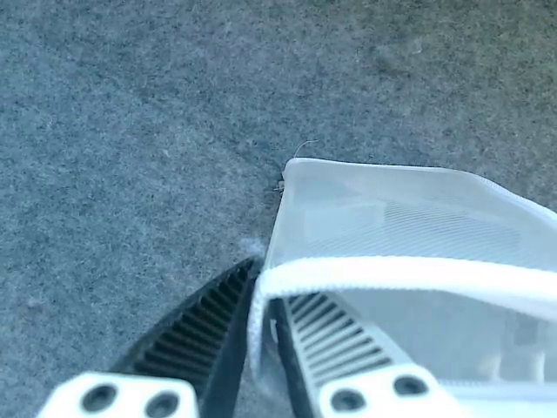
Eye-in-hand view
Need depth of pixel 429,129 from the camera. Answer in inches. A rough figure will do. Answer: 12
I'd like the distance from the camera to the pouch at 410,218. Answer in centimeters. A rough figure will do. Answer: 29
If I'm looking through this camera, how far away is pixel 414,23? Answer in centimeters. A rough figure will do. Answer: 31
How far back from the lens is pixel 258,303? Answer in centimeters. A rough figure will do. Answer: 11
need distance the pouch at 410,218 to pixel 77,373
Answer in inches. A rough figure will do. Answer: 10
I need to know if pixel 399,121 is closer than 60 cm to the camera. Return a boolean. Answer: True
